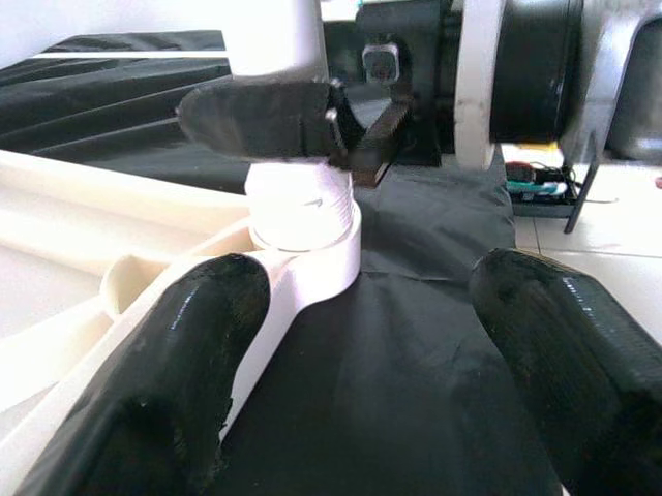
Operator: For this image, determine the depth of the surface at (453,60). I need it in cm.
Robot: Looks like 12.2 cm.
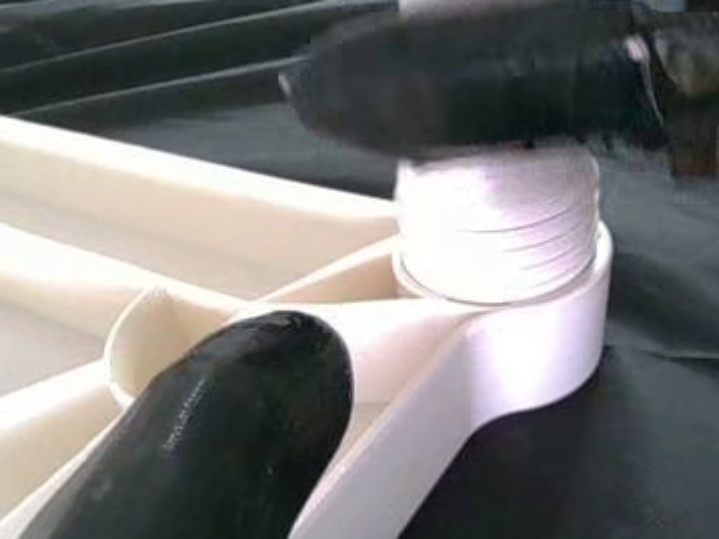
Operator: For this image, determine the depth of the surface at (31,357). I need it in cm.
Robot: Looks like 22.1 cm.
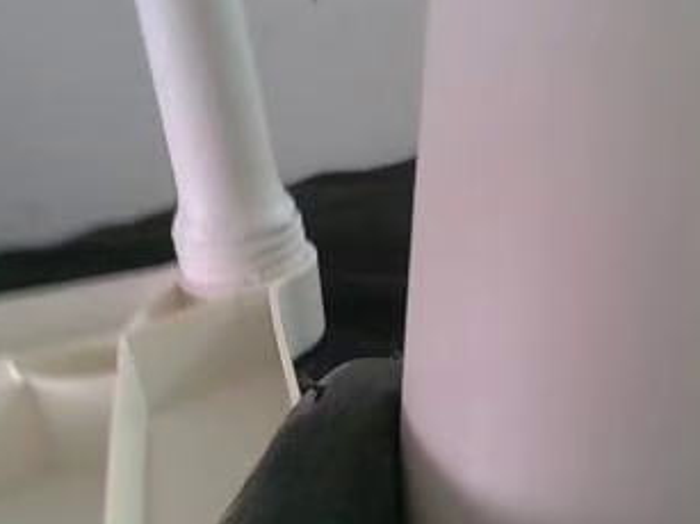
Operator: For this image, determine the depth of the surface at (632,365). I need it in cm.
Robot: Looks like 6.4 cm.
